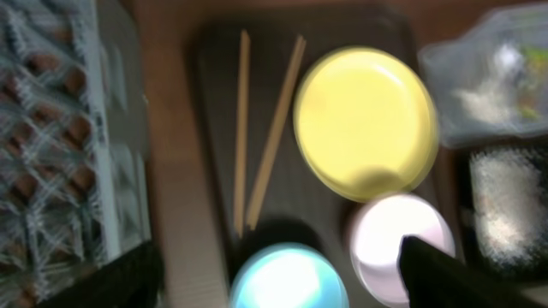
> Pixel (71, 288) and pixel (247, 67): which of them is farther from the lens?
Pixel (247, 67).
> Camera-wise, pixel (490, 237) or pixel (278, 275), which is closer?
Pixel (278, 275).
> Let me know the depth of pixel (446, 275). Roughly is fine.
0.07 m.
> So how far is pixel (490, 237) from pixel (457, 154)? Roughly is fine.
0.13 m.
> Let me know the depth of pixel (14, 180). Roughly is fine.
0.28 m.
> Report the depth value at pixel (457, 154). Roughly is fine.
0.39 m.
